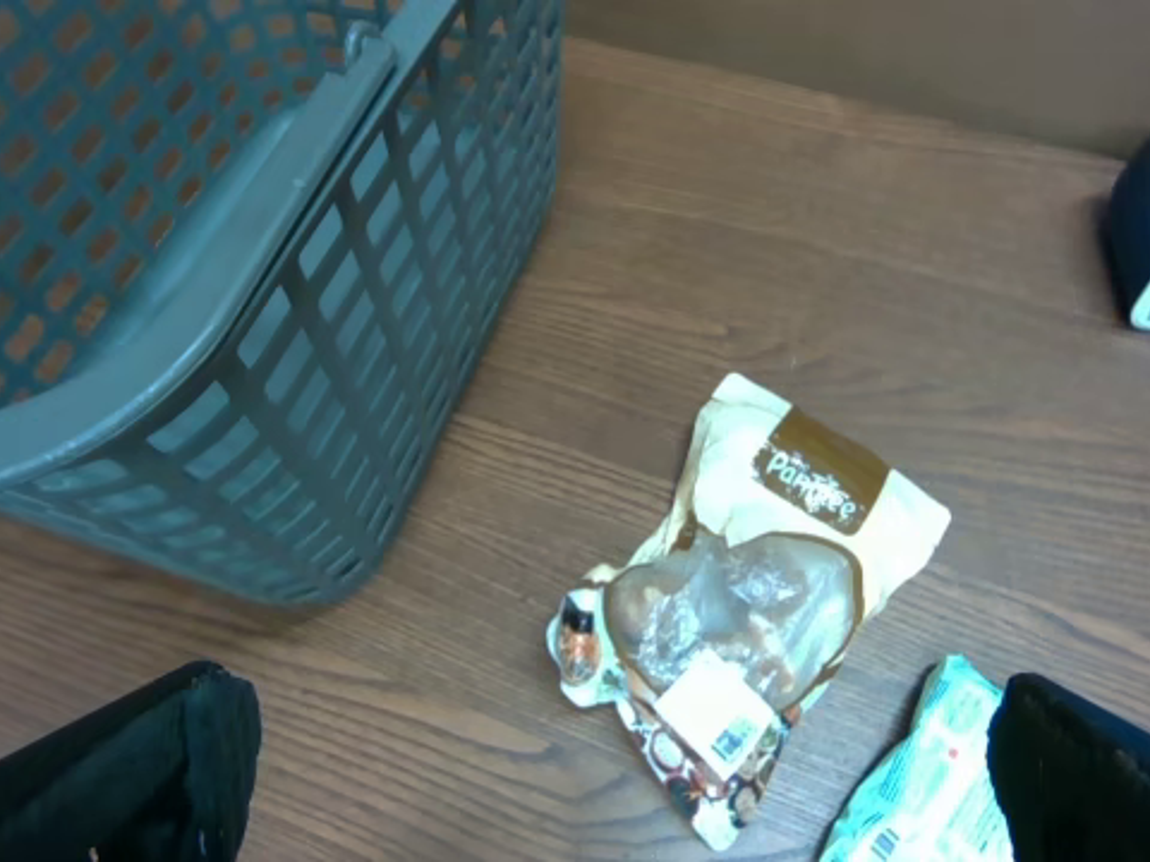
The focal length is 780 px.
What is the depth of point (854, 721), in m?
0.405
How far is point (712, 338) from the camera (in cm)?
52.1
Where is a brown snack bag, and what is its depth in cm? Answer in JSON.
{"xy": [700, 635], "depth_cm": 39.0}
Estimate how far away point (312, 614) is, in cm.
43.6
